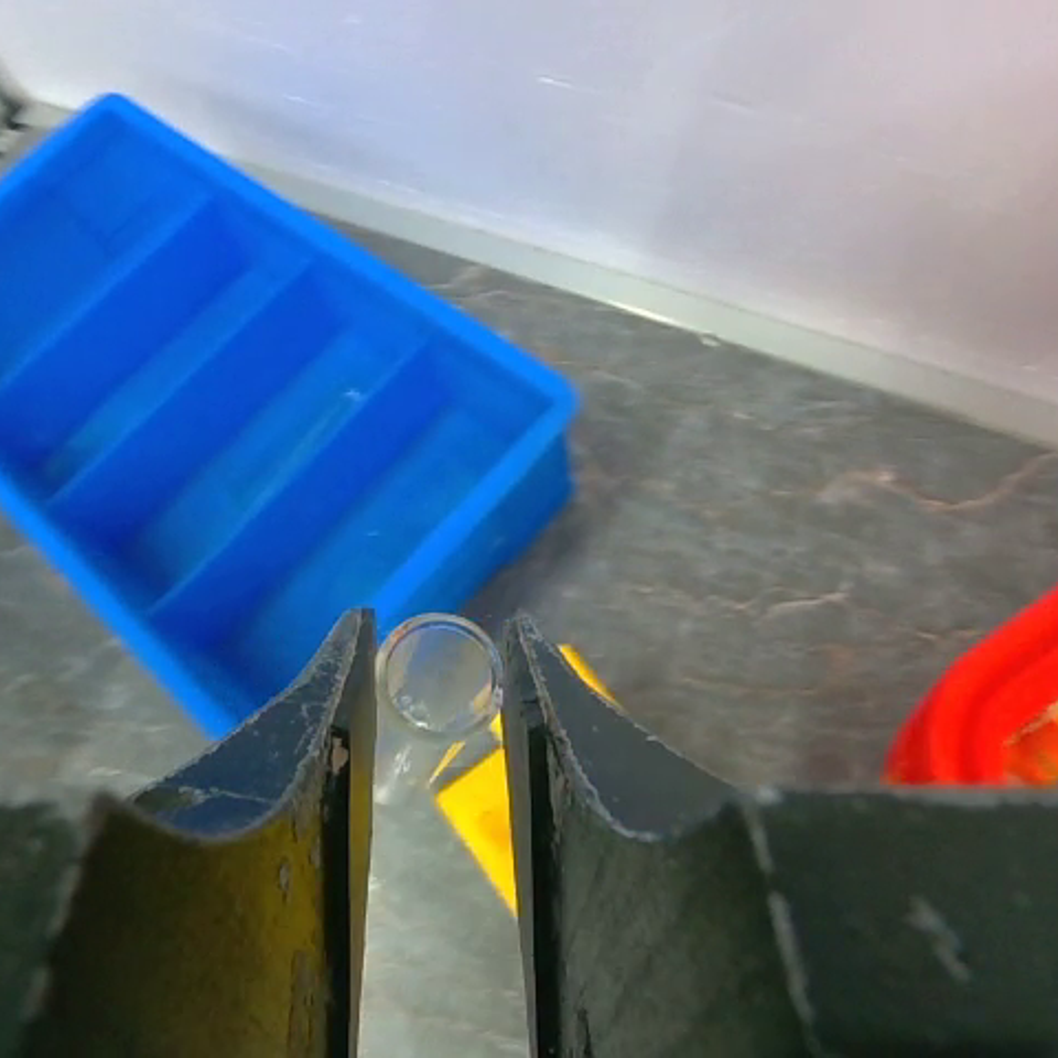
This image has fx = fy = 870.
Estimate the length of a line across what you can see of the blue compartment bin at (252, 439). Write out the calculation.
True size ≈ 19.4 cm
Edge pixels: (49, 555), (372, 258)
Apparent size = √((372 - 49)² + (555 - 258)²) = 439 px
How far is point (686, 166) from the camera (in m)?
0.41
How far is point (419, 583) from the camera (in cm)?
33.3
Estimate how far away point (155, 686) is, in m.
0.42
